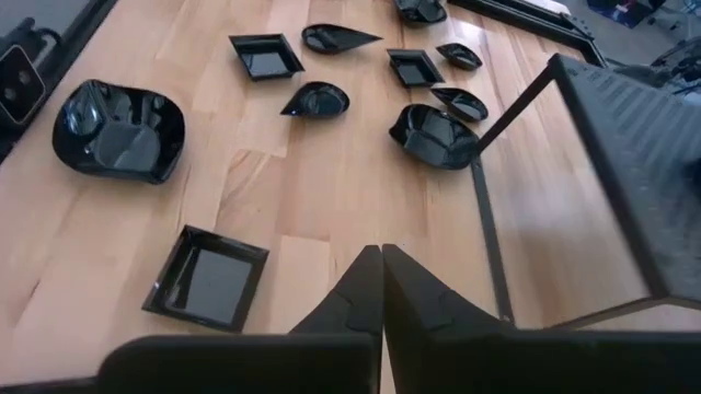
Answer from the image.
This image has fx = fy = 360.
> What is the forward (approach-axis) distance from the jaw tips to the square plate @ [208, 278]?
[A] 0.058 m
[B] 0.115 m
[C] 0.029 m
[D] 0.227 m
B
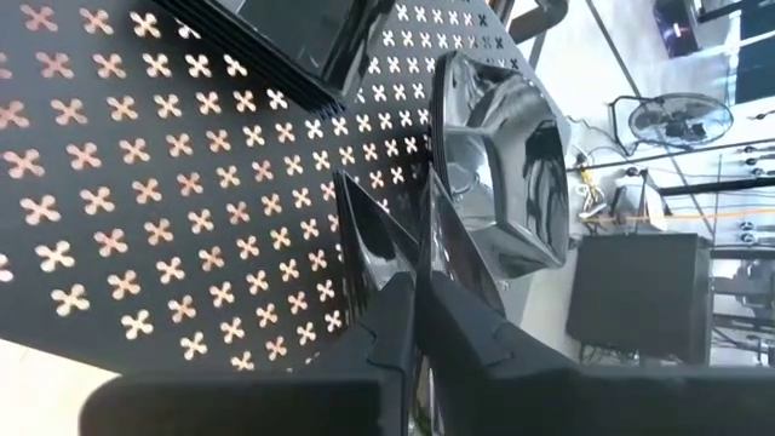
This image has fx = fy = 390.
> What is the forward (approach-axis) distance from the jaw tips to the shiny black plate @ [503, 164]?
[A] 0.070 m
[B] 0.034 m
A
